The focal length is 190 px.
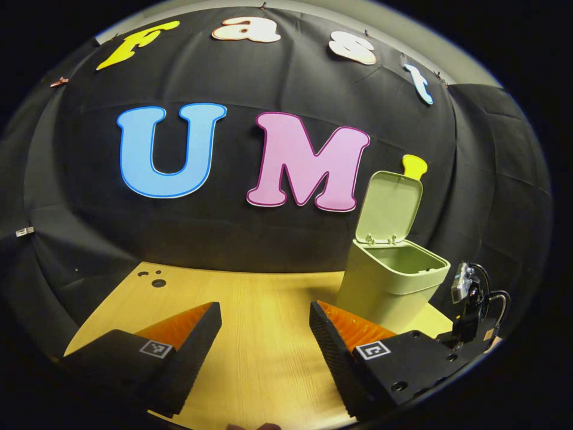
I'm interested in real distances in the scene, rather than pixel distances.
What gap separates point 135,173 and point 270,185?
0.40m

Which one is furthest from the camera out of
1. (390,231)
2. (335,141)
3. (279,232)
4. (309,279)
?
(309,279)

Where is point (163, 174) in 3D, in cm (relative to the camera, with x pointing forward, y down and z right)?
(42.9, -13.0, -32.7)

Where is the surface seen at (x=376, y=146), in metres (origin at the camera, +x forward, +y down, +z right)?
(0.560, -0.261, 0.309)

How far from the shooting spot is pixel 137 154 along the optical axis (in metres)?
0.39

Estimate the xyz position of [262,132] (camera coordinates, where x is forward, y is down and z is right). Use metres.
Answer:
(0.464, -0.251, -0.059)

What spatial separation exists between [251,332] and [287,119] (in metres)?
0.64

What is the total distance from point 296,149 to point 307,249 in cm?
36.8

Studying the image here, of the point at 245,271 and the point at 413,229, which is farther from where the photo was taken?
the point at 413,229

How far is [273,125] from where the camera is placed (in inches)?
18.12

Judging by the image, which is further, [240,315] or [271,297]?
[271,297]

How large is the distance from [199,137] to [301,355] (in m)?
0.67

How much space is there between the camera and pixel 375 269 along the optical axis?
327 mm

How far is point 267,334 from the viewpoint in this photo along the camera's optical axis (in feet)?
1.28

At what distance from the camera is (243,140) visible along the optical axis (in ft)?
1.51

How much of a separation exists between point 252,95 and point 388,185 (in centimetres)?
44.0

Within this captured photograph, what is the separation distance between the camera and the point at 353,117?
511 mm

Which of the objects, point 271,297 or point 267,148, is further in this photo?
point 271,297

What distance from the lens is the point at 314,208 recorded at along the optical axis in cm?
58.0

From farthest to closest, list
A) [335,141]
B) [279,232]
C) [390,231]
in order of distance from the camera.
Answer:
[279,232]
[335,141]
[390,231]

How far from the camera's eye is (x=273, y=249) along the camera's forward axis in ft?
2.02

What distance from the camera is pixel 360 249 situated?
39.3 cm

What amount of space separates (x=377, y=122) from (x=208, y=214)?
0.65 m
